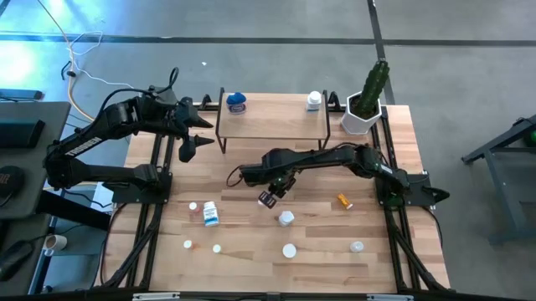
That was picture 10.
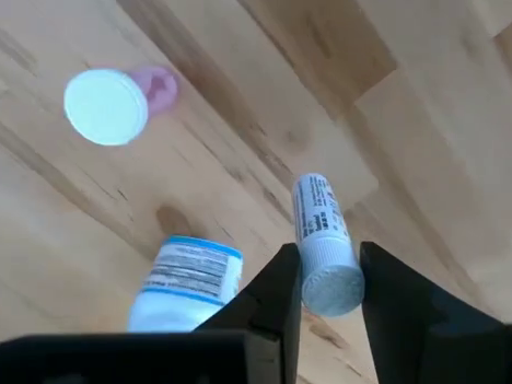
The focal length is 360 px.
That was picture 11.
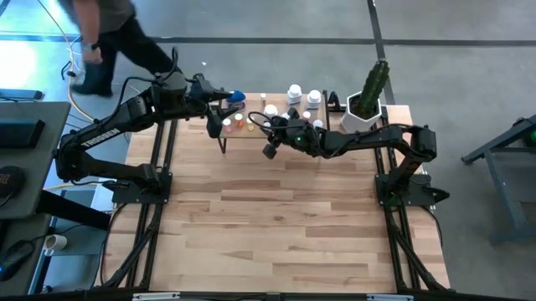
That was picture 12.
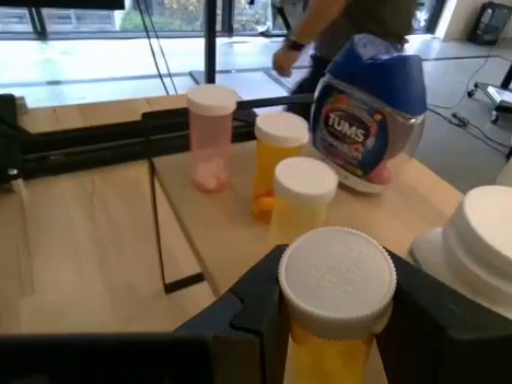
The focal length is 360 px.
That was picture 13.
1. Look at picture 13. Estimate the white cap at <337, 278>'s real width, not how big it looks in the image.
0.026 m
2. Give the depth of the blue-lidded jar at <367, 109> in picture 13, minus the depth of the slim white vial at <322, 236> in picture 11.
0.100 m
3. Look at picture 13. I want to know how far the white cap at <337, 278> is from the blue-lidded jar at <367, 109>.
0.146 m
